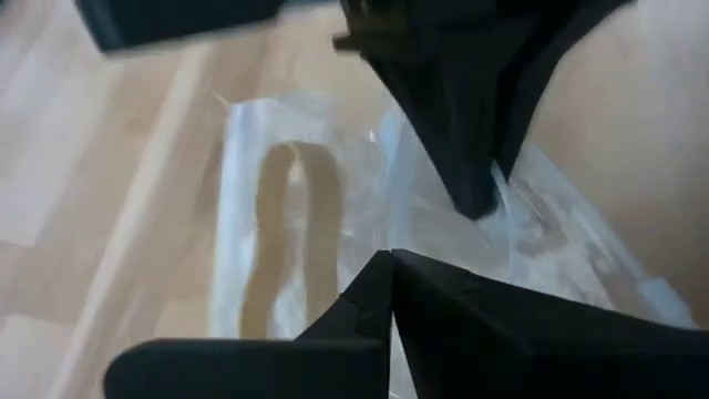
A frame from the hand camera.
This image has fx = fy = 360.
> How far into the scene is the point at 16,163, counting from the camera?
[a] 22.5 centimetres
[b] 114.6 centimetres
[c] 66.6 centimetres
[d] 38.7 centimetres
a
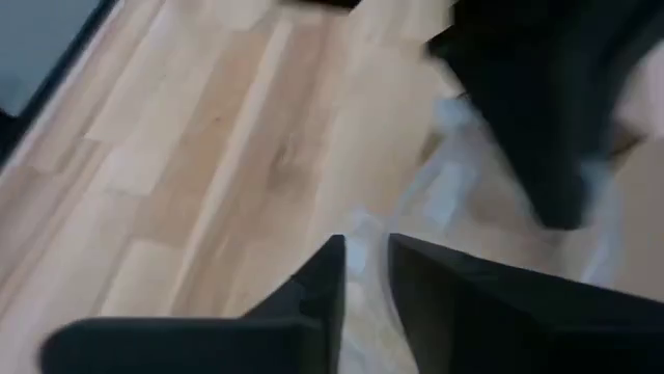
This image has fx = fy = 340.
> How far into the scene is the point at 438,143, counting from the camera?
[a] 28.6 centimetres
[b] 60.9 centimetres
a
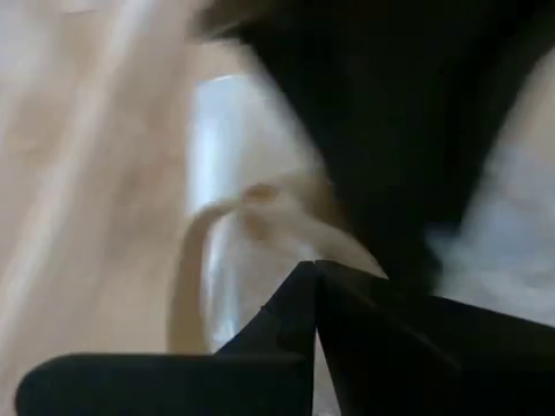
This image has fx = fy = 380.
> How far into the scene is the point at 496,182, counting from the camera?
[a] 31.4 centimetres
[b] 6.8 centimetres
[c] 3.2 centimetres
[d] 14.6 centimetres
d
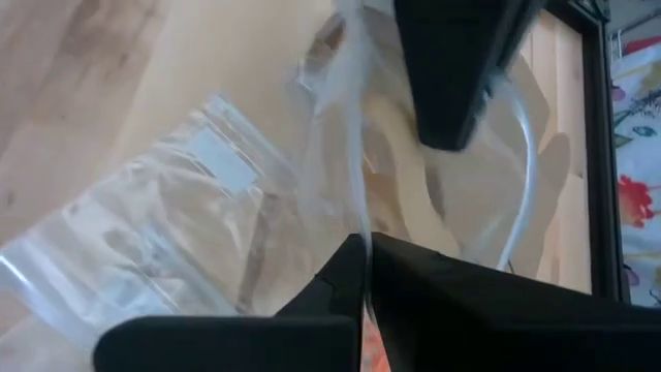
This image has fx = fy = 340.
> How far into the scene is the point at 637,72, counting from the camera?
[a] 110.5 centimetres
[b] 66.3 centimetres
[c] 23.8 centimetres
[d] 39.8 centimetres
a
